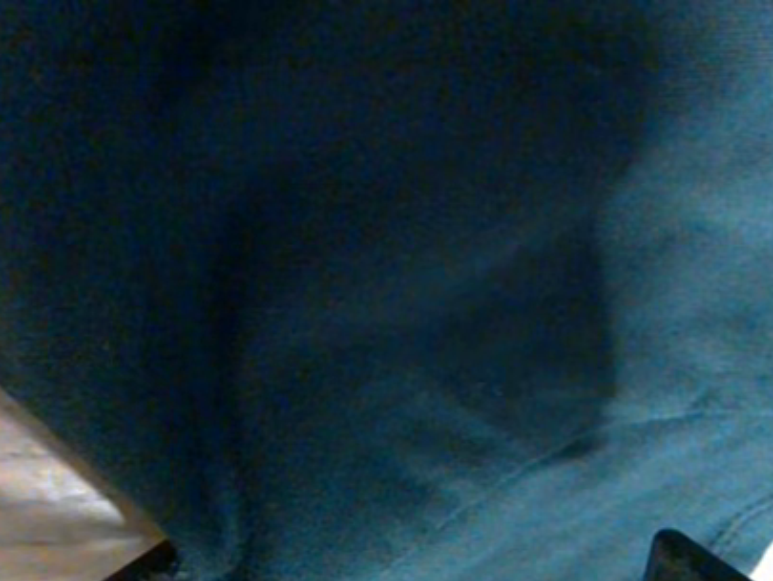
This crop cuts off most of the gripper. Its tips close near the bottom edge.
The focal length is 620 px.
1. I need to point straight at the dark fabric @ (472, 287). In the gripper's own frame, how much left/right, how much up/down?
Right by 9 mm; up by 40 mm.
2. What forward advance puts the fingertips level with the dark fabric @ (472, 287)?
15 mm.
